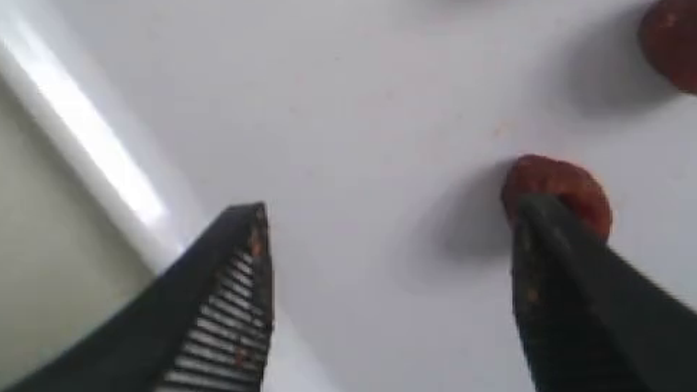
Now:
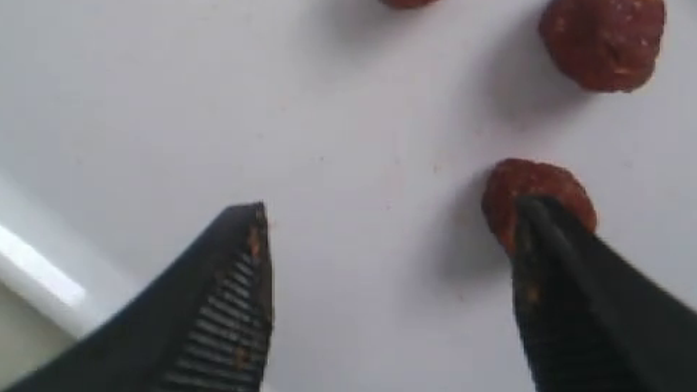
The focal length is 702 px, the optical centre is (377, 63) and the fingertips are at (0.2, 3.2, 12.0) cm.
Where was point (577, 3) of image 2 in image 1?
[692, 4]
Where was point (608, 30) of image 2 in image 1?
out of view
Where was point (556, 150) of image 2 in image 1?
[615, 143]
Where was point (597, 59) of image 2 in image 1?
out of view
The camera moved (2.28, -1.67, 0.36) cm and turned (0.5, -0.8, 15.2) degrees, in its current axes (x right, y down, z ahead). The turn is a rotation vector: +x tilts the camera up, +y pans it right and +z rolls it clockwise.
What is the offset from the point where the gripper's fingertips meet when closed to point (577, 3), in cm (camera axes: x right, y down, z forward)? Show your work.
Match in image 1: (692, 4)
Lens distortion: small
With the camera's turn undone = (692, 4) rotated by (-0.5, 0.8, -15.2) degrees = (677, -72)
Shift in x = 677 - 577 = 100 px
Pixels from centre = 677 - 377 = 300 px
Depth = (focal length * move right - pixels from centre * move ahead) / shift = (702 * 2.28 - 300 * 0.36) / 100 = (1600.56 - 108) / 100 = 1492.56 / 100 = 14.9 cm
Right of the camera = (x - centre x) * depth / focal length = (577 - 377) * 14.9 / 702 = 4.2 cm
Down from the camera = (y - centre y) * depth / focal length = (3 - 63) * 14.9 / 702 = -1.3 cm
From the fingertips = (right, down, depth) - fingertips = (4.2, -1.3, 14.9) - (0.2, 3.2, 12.0) = (4.0, -4.5, 2.9) cm
Between the fingers? no
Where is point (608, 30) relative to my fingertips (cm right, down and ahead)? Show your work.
Match in image 1: out of view, so can't triangulate
Estimated depth ~ 14.5 cm
Right of the camera = (x - centre x) * depth / focal length = (608 - 377) * 14.5 / 702 = 4.8 cm
Down from the camera = (y - centre y) * depth / focal length = (30 - 63) * 14.5 / 702 = -0.7 cm
From the fingertips = (right, down, depth) - fingertips = (4.8, -0.7, 14.5) - (0.2, 3.2, 12.0) = (4.6, -3.9, 2.5) cm
Between the fingers? no
